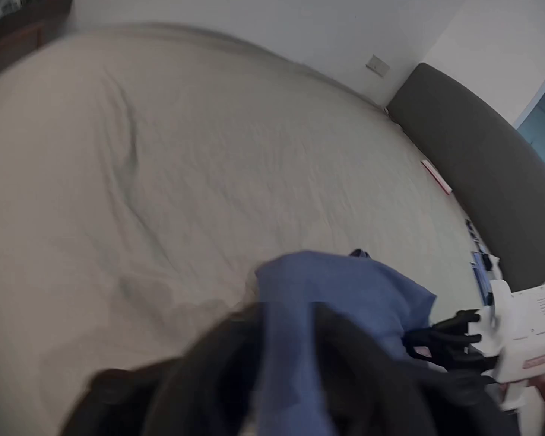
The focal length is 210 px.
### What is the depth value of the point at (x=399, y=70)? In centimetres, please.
Close to 106.0 cm.

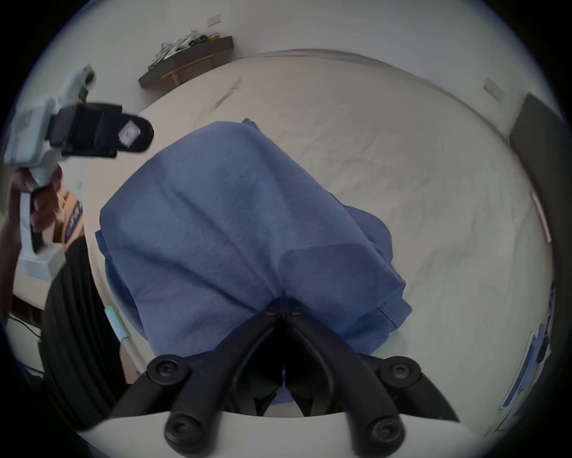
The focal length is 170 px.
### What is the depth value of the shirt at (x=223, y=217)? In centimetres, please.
Close to 13.0 cm.

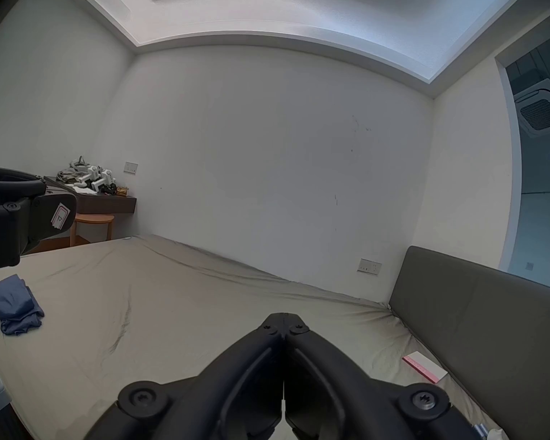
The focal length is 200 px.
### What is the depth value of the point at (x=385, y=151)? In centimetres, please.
Close to 134.6 cm.

